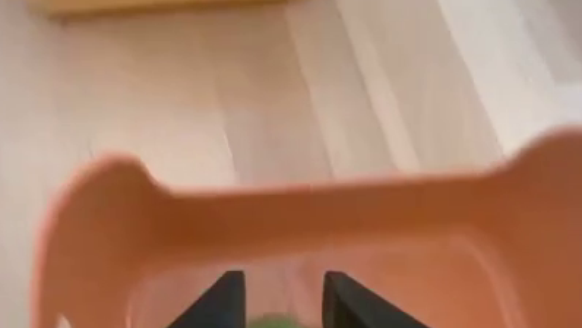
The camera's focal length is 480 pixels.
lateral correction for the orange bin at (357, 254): right by 0.05 meters
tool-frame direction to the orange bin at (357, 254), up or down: down
